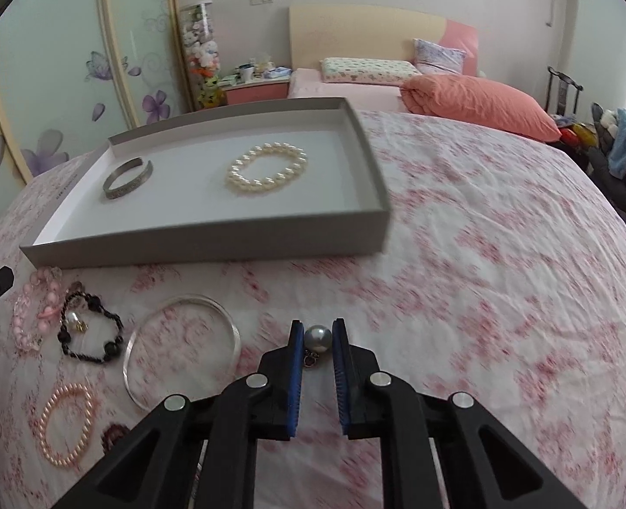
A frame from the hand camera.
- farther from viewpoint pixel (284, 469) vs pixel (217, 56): pixel (217, 56)
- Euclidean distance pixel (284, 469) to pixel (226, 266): 11.6 cm
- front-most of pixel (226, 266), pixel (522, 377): pixel (522, 377)
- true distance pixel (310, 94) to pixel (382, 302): 143.4 cm
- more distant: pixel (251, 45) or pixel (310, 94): pixel (251, 45)
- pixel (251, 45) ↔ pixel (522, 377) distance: 230.0 cm
